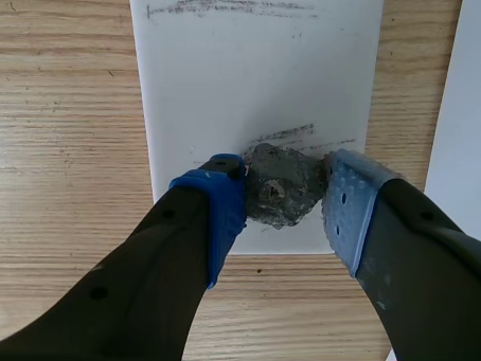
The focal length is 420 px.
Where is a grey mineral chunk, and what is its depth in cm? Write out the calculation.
Location: (284, 180)
Edges: (246, 178), (320, 198)
Size in the image = √((320 − 246)² + (198 − 178)²) = 77 px
Real size ≈ 2.4 cm
Distance = focal length × real size ÷ size in the image = 420 × 2.4 ÷ 77 = 13.1 cm
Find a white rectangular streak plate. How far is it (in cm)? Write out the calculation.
Location: (256, 2)
Edges: (137, 53), (375, 53)
Size in the image = 375 − 137 = 238 px
Real size ≈ 6.0 cm
Distance = focal length × real size ÷ size in the image = 420 × 6.0 ÷ 238 = 10.6 cm
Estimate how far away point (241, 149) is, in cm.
11.8
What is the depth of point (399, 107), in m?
0.123
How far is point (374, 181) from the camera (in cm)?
10.9
